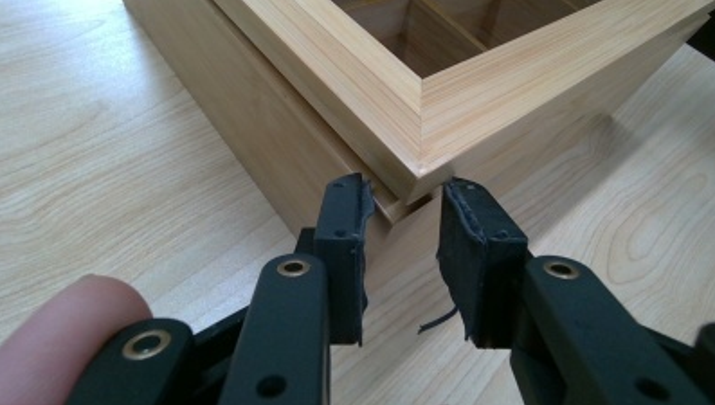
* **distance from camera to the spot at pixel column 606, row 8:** 0.160m
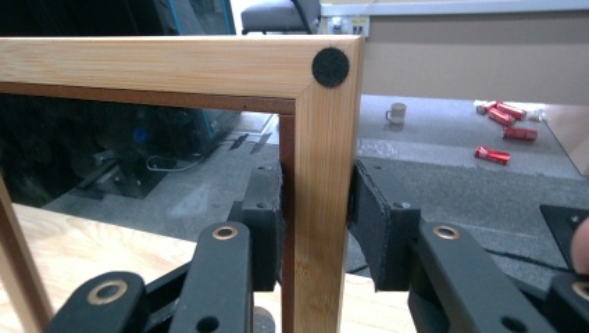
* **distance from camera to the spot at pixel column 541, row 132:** 1.581m
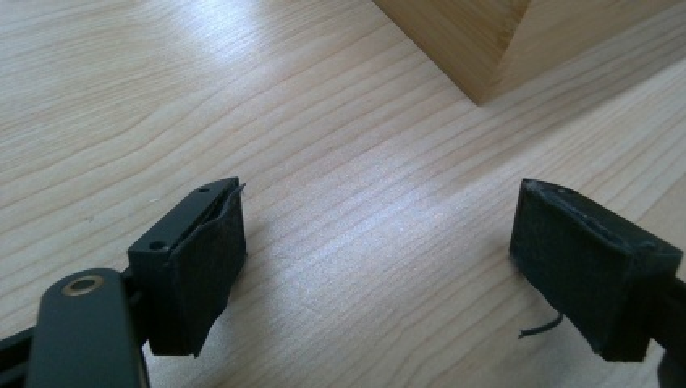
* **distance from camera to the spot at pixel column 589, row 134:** 0.120m
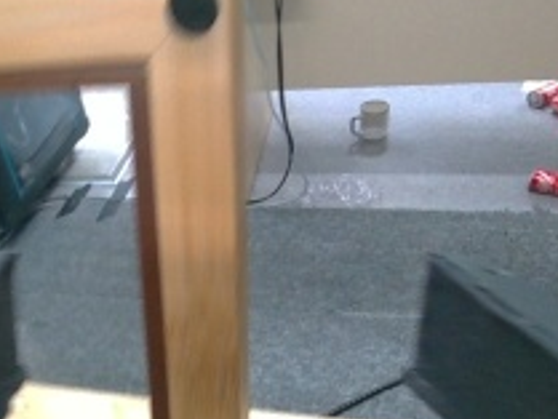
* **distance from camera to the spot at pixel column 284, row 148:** 1.702m
